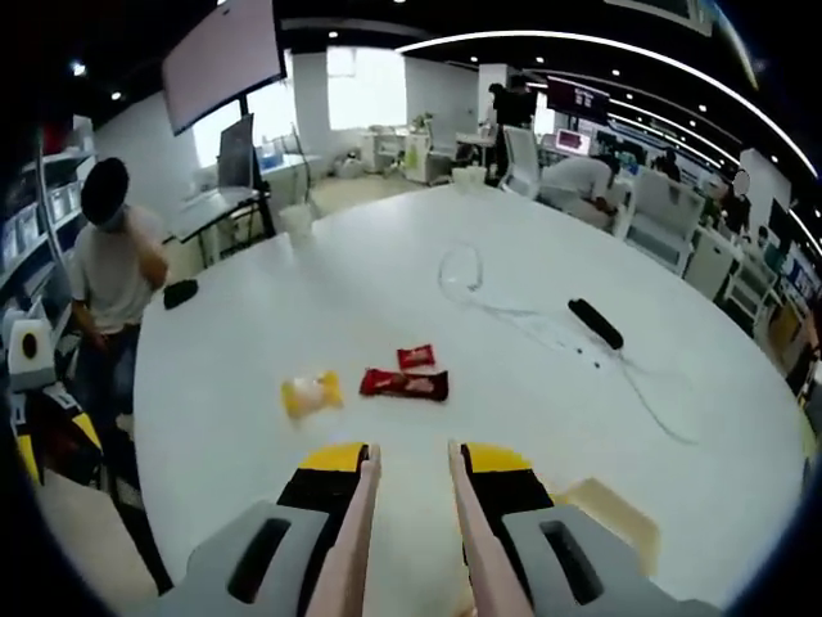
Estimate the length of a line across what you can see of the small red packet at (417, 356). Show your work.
Real size ~ 4.1 cm
Edge pixels: (399, 359), (433, 354)
Size in the image = sqrt((433 - 399)**2 + (359 - 354)**2) = 34 px
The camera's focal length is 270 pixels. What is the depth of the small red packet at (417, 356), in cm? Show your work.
Distance = focal length * real size / size in the image = 270 * 4.1 / 34 = 32.6 cm
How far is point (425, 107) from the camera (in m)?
4.35
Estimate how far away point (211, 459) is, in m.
0.21
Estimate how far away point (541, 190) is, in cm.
148.0
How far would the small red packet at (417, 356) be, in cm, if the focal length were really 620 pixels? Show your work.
Distance = focal length * real size / size in the image = 620 * 4.1 / 34 = 74.8 cm
